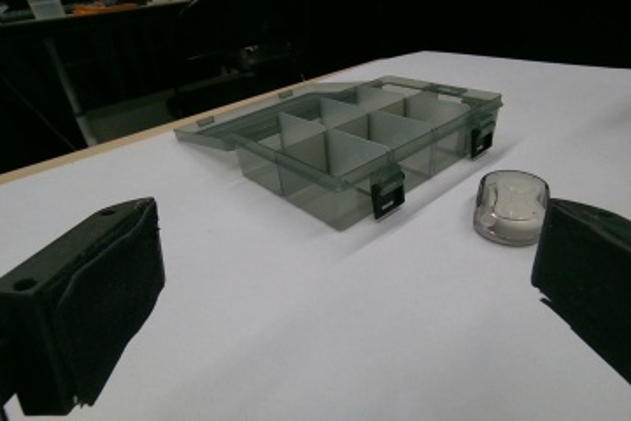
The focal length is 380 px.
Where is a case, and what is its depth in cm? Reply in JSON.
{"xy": [340, 144], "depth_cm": 28.4}
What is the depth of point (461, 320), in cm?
18.0
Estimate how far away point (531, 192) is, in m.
0.237
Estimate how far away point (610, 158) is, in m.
0.300
